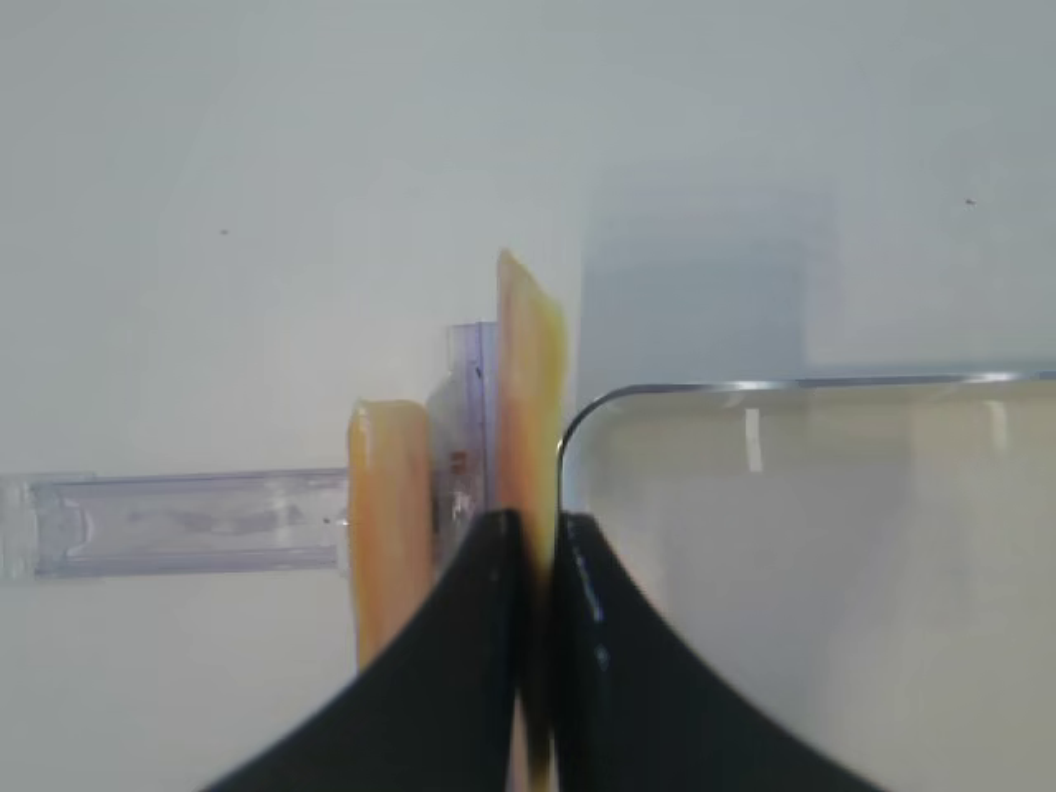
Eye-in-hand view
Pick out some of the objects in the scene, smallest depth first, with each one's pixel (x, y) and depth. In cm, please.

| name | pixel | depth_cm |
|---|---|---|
| white metal-rimmed tray | [868, 561] | 28.4 |
| clear plastic tube | [50, 527] | 29.1 |

